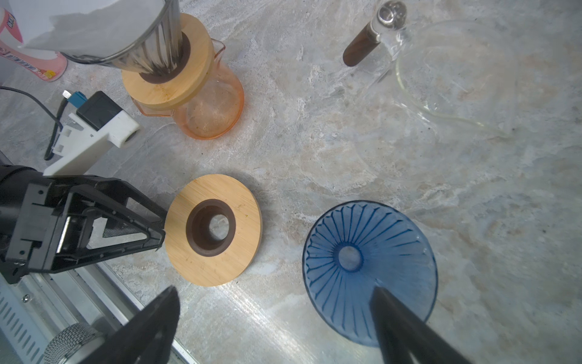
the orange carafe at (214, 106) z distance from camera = 11.7 in
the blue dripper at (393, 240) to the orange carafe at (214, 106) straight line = 10.7 in
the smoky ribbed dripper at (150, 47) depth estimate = 6.0 in
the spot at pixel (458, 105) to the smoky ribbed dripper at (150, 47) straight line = 12.7 in
